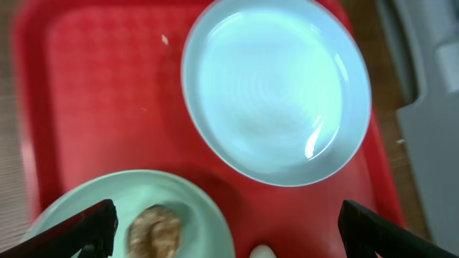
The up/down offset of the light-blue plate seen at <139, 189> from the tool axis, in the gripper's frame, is 0.045 m down.
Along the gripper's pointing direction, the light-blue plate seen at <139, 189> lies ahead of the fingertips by 0.065 m.
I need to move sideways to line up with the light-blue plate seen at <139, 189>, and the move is 0.067 m to the left.
